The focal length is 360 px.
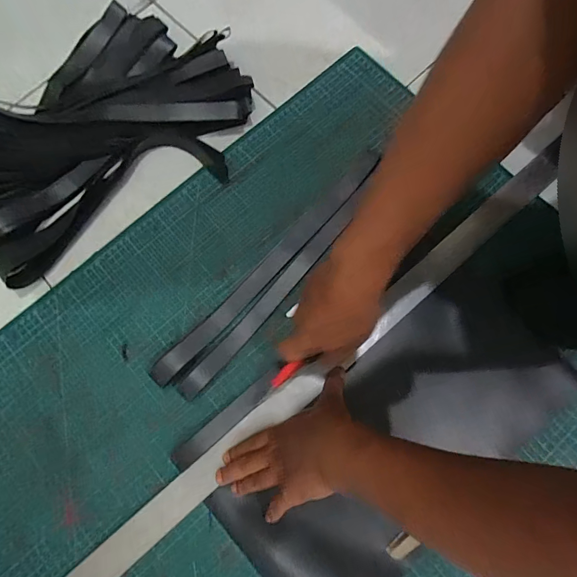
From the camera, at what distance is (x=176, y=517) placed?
378 millimetres

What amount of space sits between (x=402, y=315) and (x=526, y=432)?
7.73 inches

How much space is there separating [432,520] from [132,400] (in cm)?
35.3

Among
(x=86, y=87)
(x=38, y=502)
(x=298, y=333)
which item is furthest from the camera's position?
(x=86, y=87)

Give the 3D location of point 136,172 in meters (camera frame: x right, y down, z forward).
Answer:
(-0.213, -0.161, 0.508)

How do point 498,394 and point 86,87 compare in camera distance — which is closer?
point 498,394

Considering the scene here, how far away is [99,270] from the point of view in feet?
1.541

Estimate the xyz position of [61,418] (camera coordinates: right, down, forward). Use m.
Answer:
(-0.276, 0.159, 0.420)

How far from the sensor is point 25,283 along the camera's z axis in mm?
465

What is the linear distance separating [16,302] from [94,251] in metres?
0.121

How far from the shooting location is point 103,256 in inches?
18.70

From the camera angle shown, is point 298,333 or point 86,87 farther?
point 86,87

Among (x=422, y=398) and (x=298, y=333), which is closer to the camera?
(x=298, y=333)

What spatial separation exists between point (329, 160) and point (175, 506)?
476mm

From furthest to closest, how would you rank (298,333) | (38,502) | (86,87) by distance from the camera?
(86,87) → (38,502) → (298,333)

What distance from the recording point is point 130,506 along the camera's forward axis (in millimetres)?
383

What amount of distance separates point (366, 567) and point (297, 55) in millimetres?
688

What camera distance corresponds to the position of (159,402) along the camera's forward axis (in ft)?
1.390

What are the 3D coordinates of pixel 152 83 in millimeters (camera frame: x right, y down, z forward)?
(-187, -281, 509)

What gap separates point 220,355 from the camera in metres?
0.426

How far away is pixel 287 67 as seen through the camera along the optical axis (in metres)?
0.561

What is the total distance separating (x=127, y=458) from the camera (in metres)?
0.404

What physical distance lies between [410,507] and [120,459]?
1.105 ft
